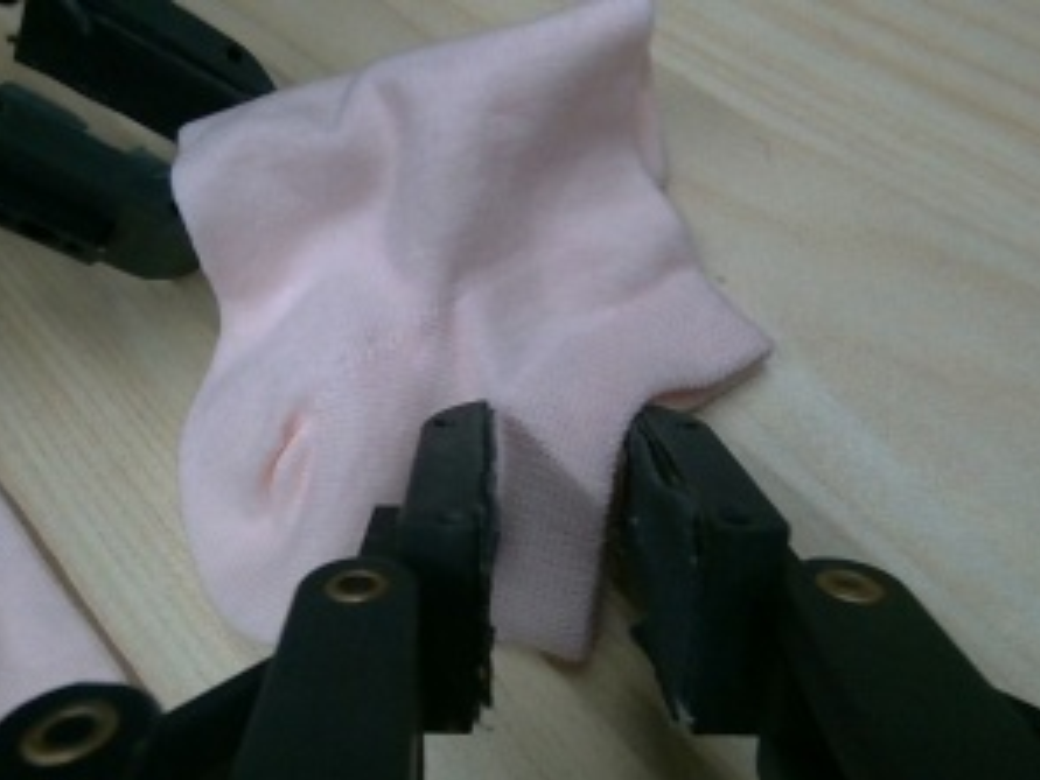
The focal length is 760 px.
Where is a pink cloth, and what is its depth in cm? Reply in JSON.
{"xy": [446, 250], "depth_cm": 9.4}
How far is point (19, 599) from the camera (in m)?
0.12
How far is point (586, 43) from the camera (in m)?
0.09
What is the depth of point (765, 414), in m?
0.12
